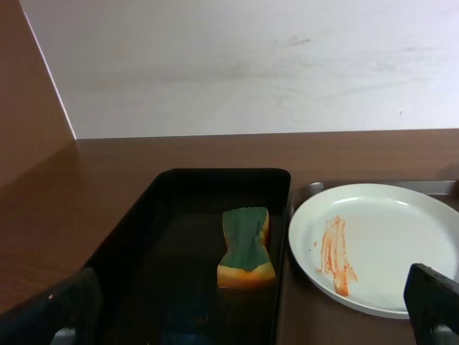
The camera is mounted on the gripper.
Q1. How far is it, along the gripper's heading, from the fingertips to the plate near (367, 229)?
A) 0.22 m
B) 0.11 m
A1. A

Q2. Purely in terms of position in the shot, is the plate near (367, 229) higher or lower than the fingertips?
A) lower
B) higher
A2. B

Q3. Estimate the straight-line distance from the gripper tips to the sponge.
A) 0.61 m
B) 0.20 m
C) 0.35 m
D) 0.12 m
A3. B

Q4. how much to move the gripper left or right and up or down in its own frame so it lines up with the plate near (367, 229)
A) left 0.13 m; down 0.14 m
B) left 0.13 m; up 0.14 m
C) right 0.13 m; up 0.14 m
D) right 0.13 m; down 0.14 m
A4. D

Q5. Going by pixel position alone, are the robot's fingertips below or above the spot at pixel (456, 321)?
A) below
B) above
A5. B

